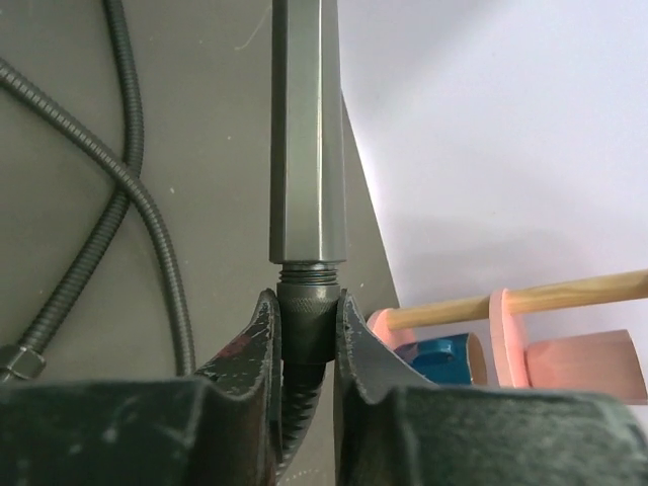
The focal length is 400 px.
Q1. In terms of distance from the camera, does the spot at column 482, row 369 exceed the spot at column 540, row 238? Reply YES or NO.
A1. NO

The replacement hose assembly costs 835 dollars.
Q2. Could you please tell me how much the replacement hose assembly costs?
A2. The replacement hose assembly costs 835 dollars.

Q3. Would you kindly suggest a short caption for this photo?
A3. Gripper holding a dark hose fitting

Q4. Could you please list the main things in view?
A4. There are dark ribbed hoses, a hexagonal metal piece, two gripper jaws, a wooden rod with pink parts, and a blue object on a grey surface.

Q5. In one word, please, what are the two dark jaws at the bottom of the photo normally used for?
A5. Gripping

